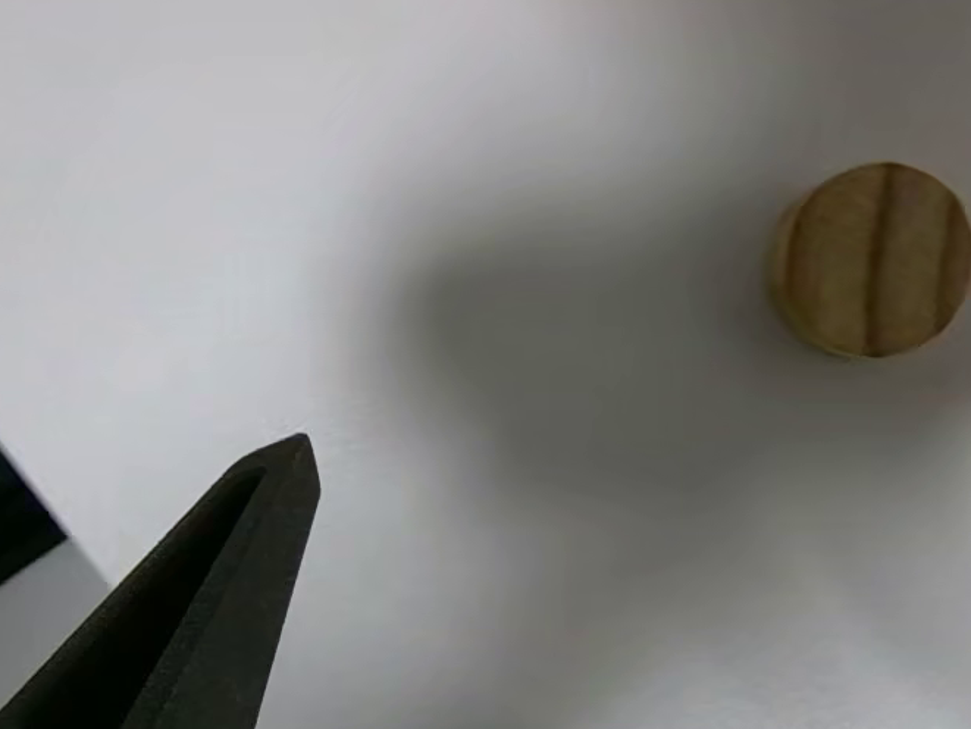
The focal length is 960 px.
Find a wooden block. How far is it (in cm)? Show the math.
Pixel: (873, 244)
Opposite edges: (871, 165), (871, 357)
Span in pixels = 357 - 165 = 192 px
Real span ≈ 3.1 cm
Depth = focal length · real span / span in pixels = 960 · 3.1 / 192 = 15.5 cm
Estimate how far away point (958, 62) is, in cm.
17.3
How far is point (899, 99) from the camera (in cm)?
17.5
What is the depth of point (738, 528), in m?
0.190
